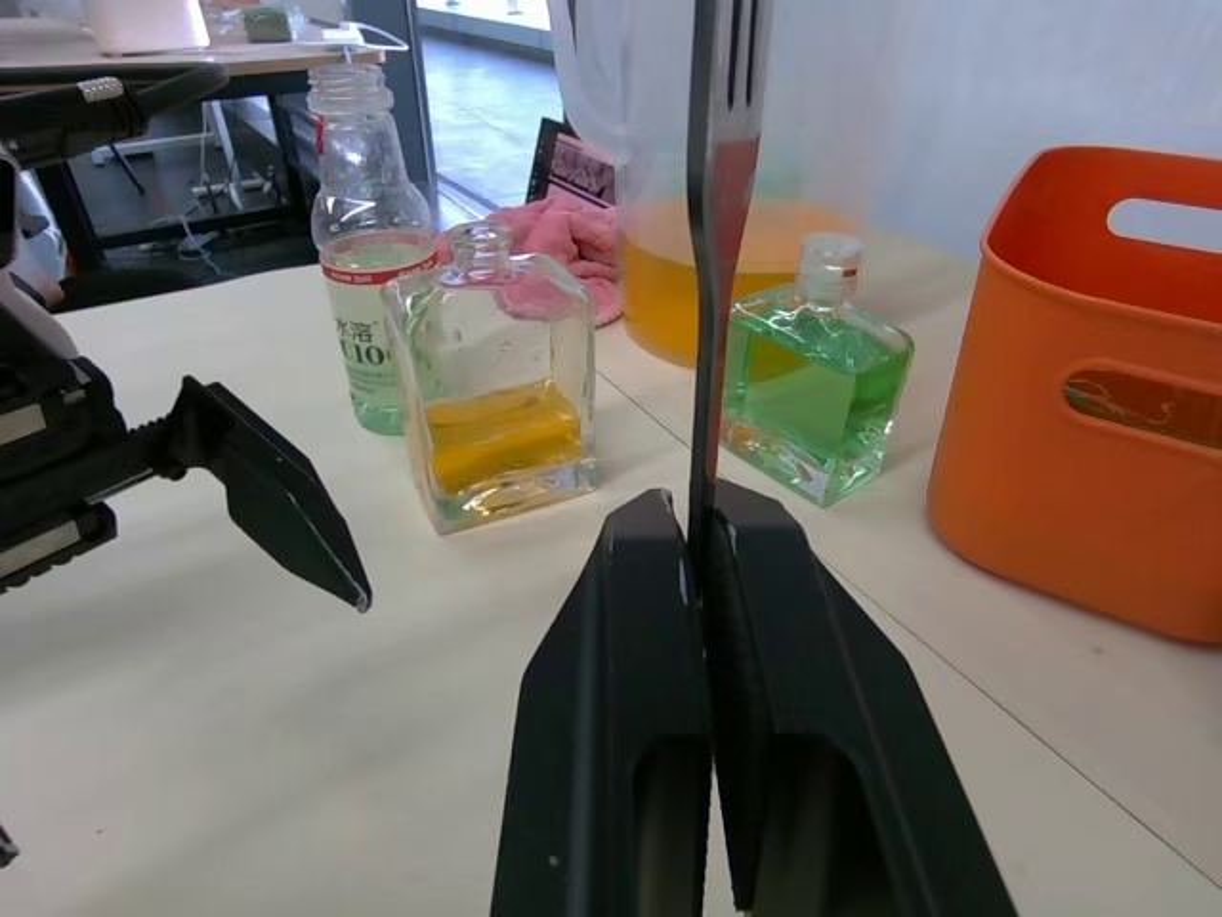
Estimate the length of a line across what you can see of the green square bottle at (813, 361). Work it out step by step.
Real size ≈ 12.9 cm
Endpoints: (780, 480), (849, 237)
Size in pixels = √((849 - 780)² + (480 - 237)²) = 253 px
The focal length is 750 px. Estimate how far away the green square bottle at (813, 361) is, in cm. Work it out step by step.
Depth = focal length × real size / size in pixels = 750 × 12.9 / 253 = 38.2 cm
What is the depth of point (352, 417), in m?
0.453
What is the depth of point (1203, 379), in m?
0.258
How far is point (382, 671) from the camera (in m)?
0.299
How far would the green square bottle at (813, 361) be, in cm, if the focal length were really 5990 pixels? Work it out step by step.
Depth = focal length × real size / size in pixels = 5990 × 12.9 / 253 = 305.4 cm
